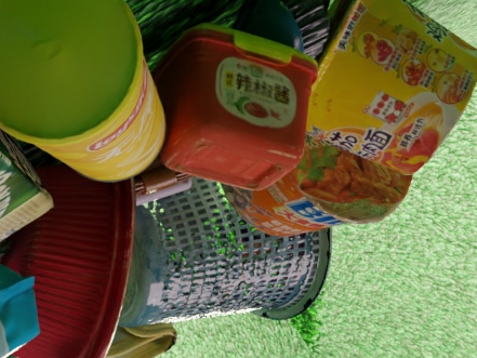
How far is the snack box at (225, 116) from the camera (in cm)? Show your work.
Opposite edges: (232, 28), (234, 187)
Physical span ≈ 9.8 cm
Span in pixels = √((234 - 232)² + (187 - 28)²) = 159 px
Focal length ≈ 990 px
Distance = focal length · physical span / span in pixels = 990 · 9.8 / 159 = 61.0 cm
